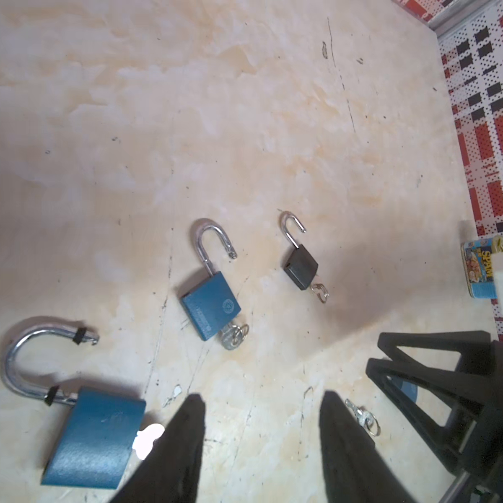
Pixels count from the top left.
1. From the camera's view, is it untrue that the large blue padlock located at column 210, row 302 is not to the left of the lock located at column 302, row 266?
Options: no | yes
yes
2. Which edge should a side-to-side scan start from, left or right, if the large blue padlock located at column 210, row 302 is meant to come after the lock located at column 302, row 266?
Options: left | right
right
